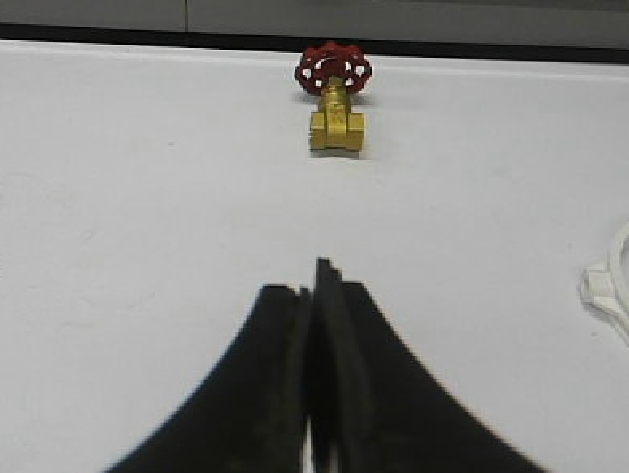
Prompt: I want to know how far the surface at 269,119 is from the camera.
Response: 52.8 centimeters

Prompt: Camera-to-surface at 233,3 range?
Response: 56.2 centimeters

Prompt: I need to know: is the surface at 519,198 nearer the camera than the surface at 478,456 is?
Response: no

